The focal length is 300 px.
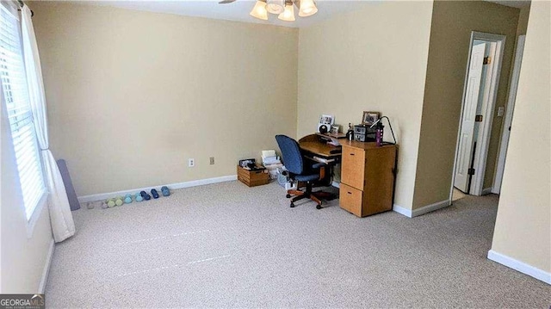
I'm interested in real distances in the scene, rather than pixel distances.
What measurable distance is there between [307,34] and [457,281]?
3.70 metres

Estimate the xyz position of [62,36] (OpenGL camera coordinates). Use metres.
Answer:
(-2.33, 1.29, -3.28)

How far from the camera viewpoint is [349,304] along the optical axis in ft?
6.40

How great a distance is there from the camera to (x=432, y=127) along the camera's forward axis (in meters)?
3.17

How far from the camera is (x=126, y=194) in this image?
3.88 metres

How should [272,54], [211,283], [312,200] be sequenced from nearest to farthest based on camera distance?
[211,283] → [312,200] → [272,54]

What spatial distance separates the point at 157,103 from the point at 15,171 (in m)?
2.25

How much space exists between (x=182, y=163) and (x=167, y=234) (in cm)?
149

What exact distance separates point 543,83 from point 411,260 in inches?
62.7

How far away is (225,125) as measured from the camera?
4.39 meters

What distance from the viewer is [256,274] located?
227 cm

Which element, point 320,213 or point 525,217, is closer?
point 525,217

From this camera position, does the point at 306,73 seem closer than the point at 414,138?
No

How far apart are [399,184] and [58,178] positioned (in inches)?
135

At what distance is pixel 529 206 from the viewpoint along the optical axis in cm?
222

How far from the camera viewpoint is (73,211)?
341 cm

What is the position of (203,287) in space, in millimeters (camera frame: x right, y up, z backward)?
(-507, -941, -2113)

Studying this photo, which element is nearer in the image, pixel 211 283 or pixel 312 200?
pixel 211 283

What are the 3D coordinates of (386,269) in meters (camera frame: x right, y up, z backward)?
(0.86, -0.89, -2.32)

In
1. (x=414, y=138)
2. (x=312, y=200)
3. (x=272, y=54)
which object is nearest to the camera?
(x=414, y=138)

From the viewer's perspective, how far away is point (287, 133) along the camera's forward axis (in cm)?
498

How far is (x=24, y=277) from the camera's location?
172 centimetres

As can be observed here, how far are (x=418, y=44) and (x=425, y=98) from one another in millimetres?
543
